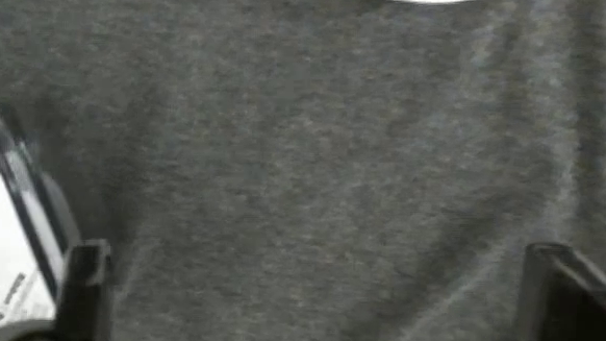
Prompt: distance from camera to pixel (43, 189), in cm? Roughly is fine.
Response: ~29 cm.

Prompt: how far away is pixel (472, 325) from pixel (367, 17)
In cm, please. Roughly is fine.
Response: ~13 cm.

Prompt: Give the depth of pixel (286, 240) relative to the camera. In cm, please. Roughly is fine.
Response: ~31 cm.

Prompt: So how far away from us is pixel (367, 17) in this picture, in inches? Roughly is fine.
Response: ~12 in.

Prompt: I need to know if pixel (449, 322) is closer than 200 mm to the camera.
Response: No.

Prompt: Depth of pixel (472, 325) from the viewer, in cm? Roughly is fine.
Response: ~32 cm.

